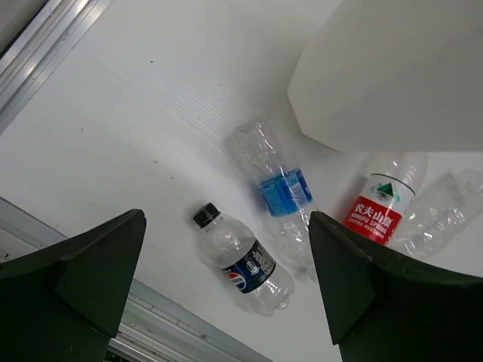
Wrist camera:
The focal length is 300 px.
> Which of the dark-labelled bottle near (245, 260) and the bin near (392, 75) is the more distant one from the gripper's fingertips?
The dark-labelled bottle
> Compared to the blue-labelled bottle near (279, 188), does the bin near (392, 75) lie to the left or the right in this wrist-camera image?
Right
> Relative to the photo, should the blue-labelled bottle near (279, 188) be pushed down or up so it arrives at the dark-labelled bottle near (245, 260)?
Down
